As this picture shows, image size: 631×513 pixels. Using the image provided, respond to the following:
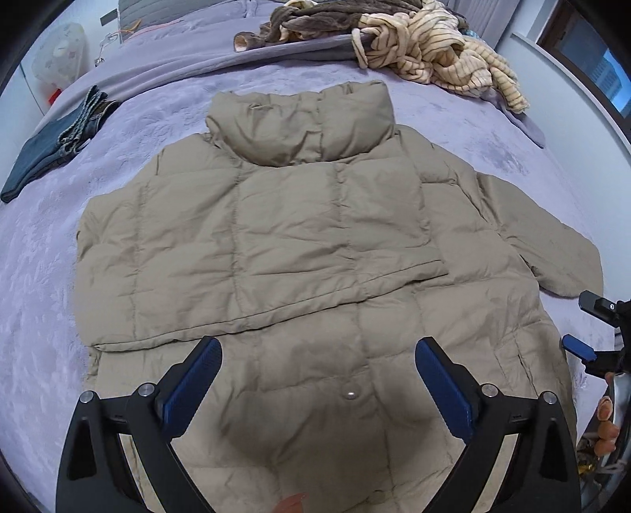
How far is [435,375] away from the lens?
86 millimetres

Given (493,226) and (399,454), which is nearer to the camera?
(399,454)

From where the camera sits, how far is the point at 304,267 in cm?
20.0

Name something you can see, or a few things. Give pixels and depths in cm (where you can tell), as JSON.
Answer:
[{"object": "lilac bedspread", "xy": [51, 257]}, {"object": "beige puffer jacket", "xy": [299, 220], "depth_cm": 21.0}]

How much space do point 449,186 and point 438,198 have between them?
0.029 m

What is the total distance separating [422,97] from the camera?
38.1cm

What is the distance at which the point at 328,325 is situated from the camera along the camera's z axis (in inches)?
7.56

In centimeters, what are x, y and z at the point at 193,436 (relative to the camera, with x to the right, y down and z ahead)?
(-9.9, 13.2, 14.1)

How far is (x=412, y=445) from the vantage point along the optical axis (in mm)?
149

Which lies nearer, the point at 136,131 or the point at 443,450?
the point at 443,450

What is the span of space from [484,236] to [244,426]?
0.992 ft

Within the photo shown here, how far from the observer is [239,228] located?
0.202 metres

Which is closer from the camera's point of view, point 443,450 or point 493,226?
point 443,450

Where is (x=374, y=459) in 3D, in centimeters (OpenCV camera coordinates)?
(4.4, 14.7, 14.4)

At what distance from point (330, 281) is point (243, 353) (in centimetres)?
9.2

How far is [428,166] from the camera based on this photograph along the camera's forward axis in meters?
0.255

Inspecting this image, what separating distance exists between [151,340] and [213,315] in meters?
0.064

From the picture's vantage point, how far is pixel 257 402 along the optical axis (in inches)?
6.32
